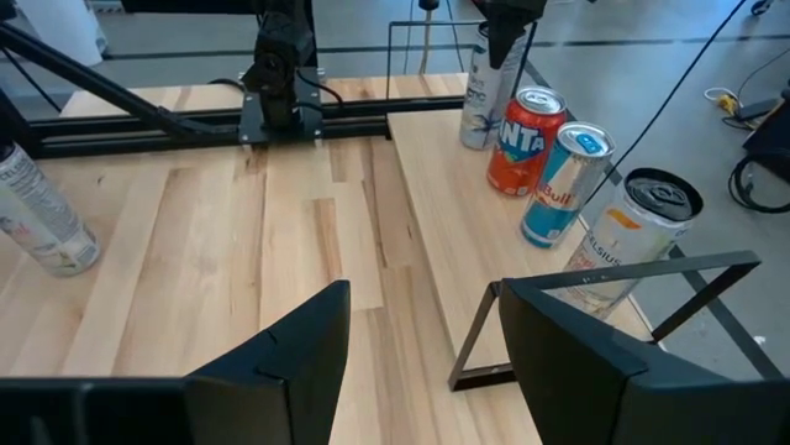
Question: Which side of the photo, bottom or top, should a crop start from so that the orange can at 536,106 disappears before the silver-grey can at 42,224?
Answer: top

Question: If a detector's box for the silver-grey can at 42,224 landed squarely on the black-topped can at 646,220, is the box displaced to the left or right of where it belongs?
Answer: right

Question: If the robot clears objects from right to left in the image, which does it pick first, the black-topped can at 646,220 or the silver-grey can at 42,224?
Answer: the black-topped can

Question: If pixels are streamed from the bottom row upward, does the orange can at 536,106 arrive after the silver-grey can at 42,224?
Answer: yes

Question: If someone viewed this photo upside down, would the white-and-blue can at 583,148 look higher than the black-topped can at 646,220 to them?
Answer: no

Question: If the orange can at 536,106 and the black-topped can at 646,220 were towed in a line straight toward the camera, would the black-topped can at 646,220 be in front?
Answer: yes

